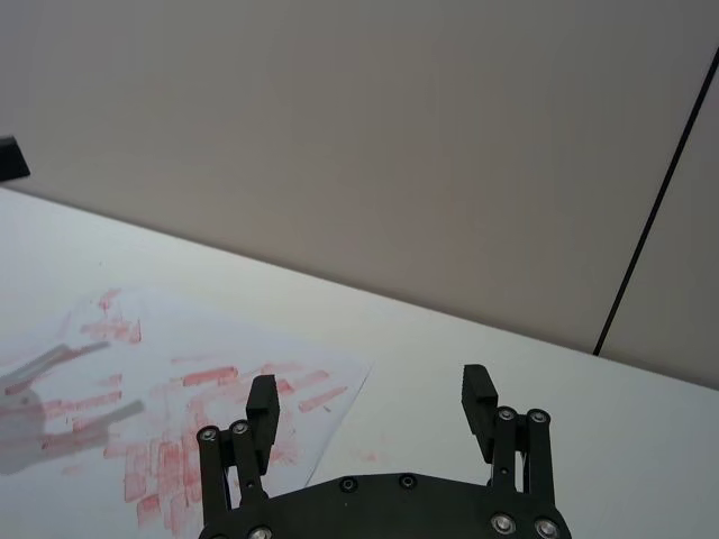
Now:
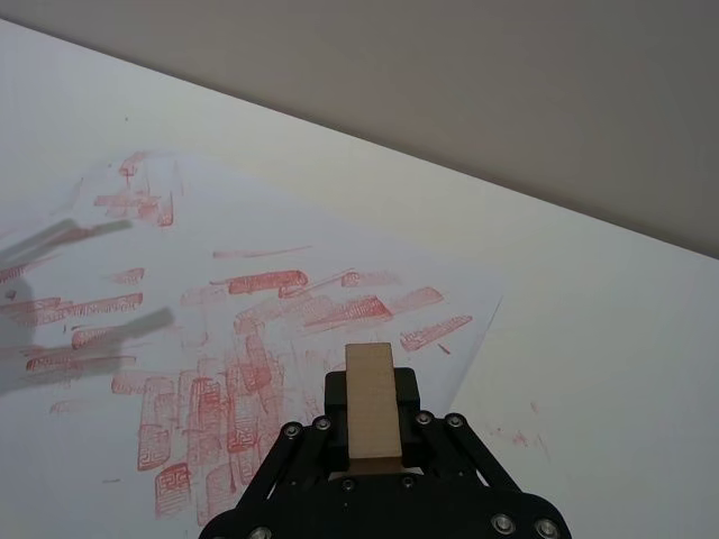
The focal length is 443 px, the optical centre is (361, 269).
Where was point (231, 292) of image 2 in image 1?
[185, 385]
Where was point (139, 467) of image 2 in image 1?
[126, 500]
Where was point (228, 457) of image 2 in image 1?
[184, 488]
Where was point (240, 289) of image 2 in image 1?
[191, 382]
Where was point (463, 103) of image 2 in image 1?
[344, 241]
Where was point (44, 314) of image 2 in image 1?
[51, 412]
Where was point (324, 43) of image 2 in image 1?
[247, 204]
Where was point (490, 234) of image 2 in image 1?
[365, 330]
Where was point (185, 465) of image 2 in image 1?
[157, 495]
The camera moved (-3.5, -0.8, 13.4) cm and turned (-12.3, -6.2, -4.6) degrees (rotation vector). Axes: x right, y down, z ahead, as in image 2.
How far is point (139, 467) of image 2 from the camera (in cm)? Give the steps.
Match in image 1: (126, 500)
Lens distortion: small
Without the rotation = (126, 500) rotated by (12.3, 6.2, 4.6) degrees = (187, 367)
Shift in y = 367 - 467 = -100 px
Pixels from centre = 367 - 269 = 98 px
Depth = (focal length * move down - pixels from centre * move ahead) / shift = (443 * (-0.8) - 98 * 13.4) / (-100) = (-354.4 - 1313.2) / (-100) = -1667.6 / (-100) = 16.7 cm
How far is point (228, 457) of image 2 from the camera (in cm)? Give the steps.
Match in image 1: (184, 488)
Lens distortion: small
Without the rotation = (184, 488) rotated by (12.3, 6.2, 4.6) degrees = (237, 363)
Shift in y = 363 - 457 = -94 px
Pixels from centre = 363 - 269 = 94 px
Depth = (focal length * move down - pixels from centre * move ahead) / shift = (443 * (-0.8) - 94 * 13.4) / (-94) = (-354.4 - 1259.6) / (-94) = -1614 / (-94) = 17.2 cm
